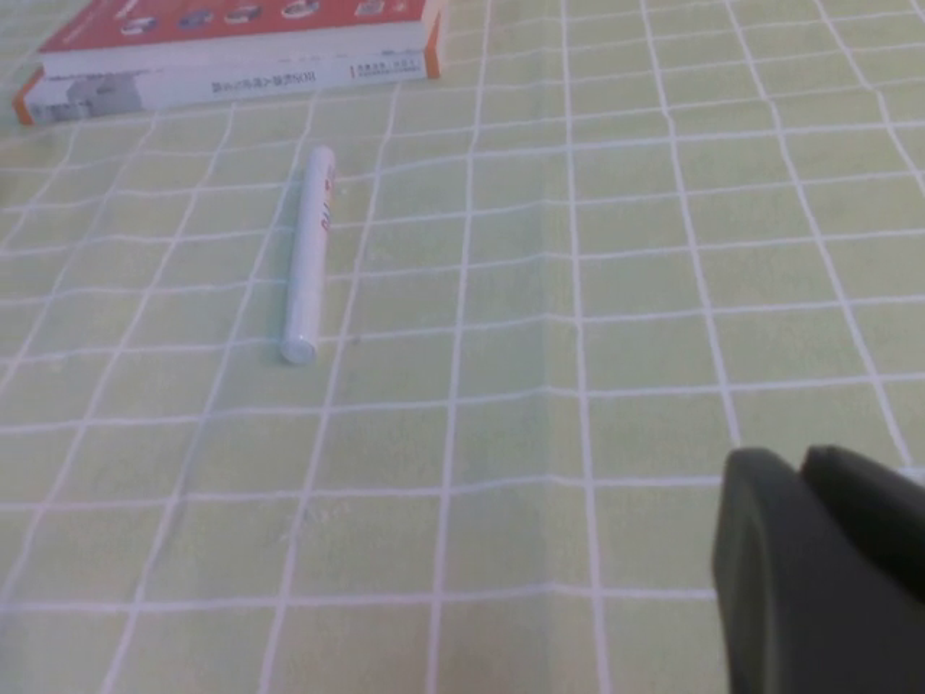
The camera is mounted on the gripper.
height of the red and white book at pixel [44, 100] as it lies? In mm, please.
I'd say 23mm.
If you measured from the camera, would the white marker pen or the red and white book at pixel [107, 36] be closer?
It looks like the white marker pen is nearer.
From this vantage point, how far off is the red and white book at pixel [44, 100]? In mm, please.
I'd estimate 519mm.
